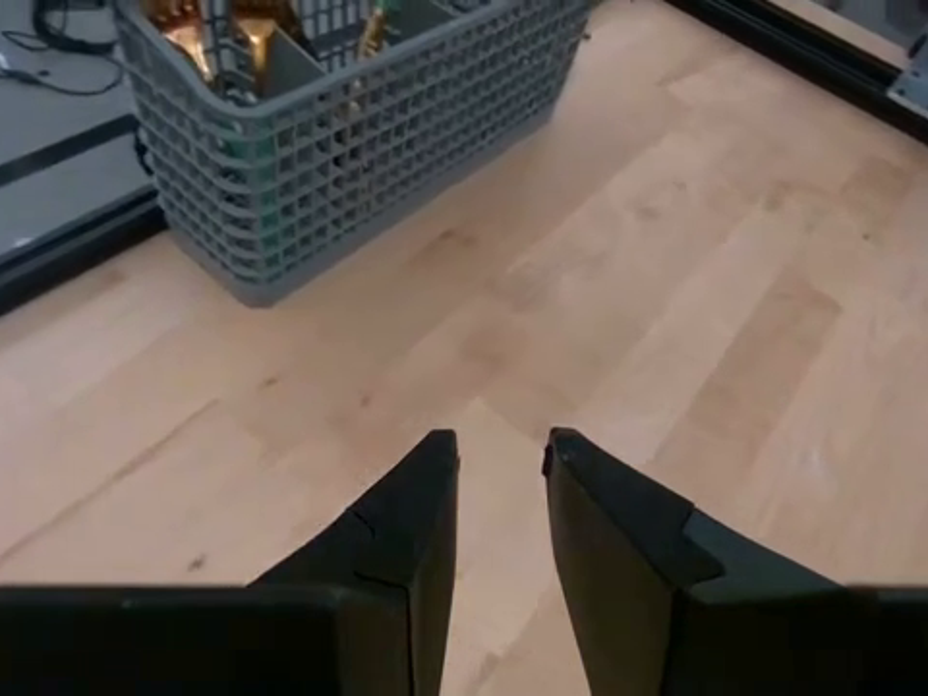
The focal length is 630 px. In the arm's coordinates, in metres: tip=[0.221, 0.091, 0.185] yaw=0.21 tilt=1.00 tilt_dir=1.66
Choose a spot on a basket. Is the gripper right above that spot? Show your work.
Basket: at (348, 155)
Spot straight below the gripper: (393, 667)
Offset right in the image ≈ -0.045 m
Offset up in the image ≈ 0.227 m
Image right, in the arm's axes = (cos(yaw), sin(yaw)) = (cos(0.21), sin(0.21)) = (0.978, 0.208)
Image up, in the arm's axes = (-sin(yaw), cos(yaw)) = (-0.208, 0.978)
Move = offset right × image right + offset up × image up = -0.045 × (0.978, 0.208) + 0.227 × (-0.208, 0.978) = (-0.091, 0.213) m
Target = tip + move = (0.221, 0.091) + (-0.091, 0.213) = (0.130, 0.304) m
Length of the move = √((-0.091)² + 0.213²) = 0.232 m
Lined up (within 0.02 m)? 0.232 ≥ 0.02, so no
